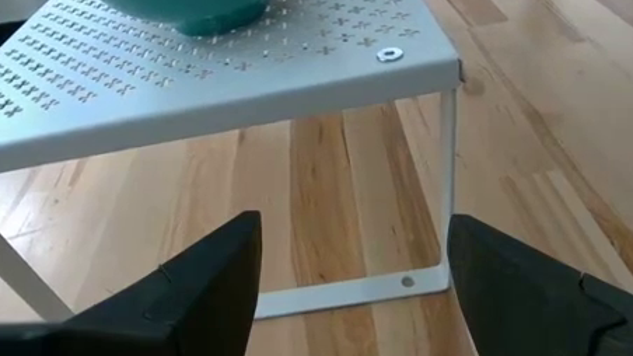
depth at the spot at (490, 175):
293 mm
depth of the spot at (254, 177):
337 mm
depth reading for the spot at (254, 331):
245 mm
the spot at (356, 7) z-depth:
192 mm
